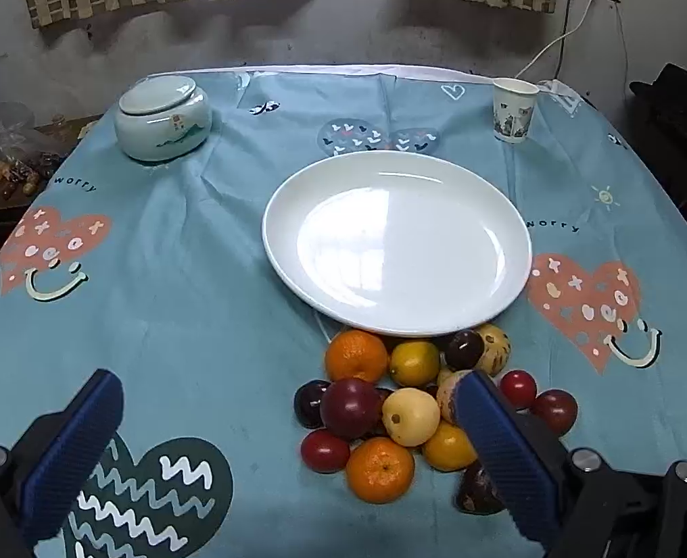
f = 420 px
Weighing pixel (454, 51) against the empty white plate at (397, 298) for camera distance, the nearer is the empty white plate at (397, 298).
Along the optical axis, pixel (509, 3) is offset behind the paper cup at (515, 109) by 31.8 centimetres.
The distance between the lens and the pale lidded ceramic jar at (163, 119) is 44.8 centimetres.
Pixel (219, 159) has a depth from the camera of 49.3 centimetres.
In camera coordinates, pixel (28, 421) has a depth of 25.4 centimetres.
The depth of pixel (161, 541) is 21.8 centimetres.
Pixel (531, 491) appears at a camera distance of 7.3 centimetres.
